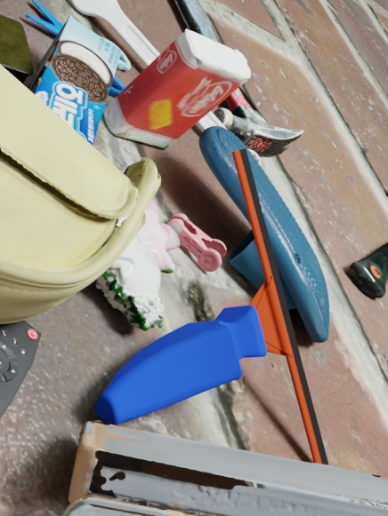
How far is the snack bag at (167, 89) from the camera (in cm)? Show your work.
Opposite edges: (128, 140), (225, 46)
Real size ≈ 11.9 cm
Size in pixels = √((225 − 128)² + (140 − 46)²) = 135 px
Focal length ≈ 820 px
Depth = focal length × real size / size in pixels = 820 × 11.9 / 135 = 72.3 cm
